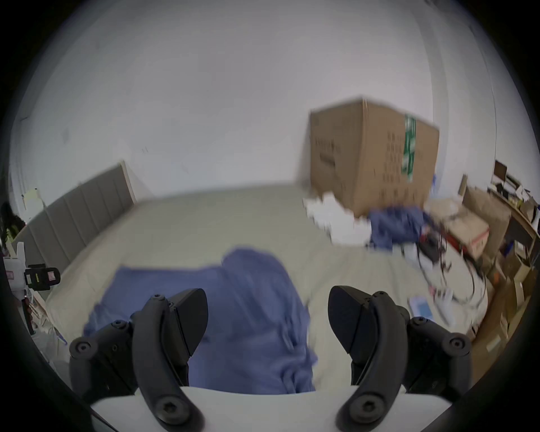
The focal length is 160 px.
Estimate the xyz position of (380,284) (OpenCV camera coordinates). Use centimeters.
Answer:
(32.0, 19.8, 36.4)

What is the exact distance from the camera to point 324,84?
0.802 m

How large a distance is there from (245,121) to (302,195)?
0.611m

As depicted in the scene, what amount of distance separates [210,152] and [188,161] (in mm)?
185

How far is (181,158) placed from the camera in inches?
39.45

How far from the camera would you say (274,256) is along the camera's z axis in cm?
50.7

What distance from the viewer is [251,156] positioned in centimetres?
105.0

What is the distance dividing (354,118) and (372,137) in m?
0.098

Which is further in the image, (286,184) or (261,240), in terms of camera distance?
(286,184)

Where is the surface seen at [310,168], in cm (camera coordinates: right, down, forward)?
(29.5, -34.8, 111.6)

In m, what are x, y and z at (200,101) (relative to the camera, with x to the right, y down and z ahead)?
(-0.458, -0.761, 0.819)

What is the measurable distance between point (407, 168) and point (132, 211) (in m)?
1.645

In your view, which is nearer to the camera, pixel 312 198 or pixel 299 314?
pixel 299 314

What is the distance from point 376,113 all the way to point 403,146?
19.3cm

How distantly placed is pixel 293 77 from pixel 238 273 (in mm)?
1147

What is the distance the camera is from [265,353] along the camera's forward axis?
0.243 metres

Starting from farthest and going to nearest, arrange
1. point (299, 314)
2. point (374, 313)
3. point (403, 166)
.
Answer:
1. point (403, 166)
2. point (299, 314)
3. point (374, 313)

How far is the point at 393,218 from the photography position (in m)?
0.518

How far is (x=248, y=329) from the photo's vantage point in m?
0.294

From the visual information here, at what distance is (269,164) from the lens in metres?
1.084

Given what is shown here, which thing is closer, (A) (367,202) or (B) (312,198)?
(A) (367,202)

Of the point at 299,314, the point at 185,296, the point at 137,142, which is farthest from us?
the point at 137,142

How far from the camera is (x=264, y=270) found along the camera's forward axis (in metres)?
0.428
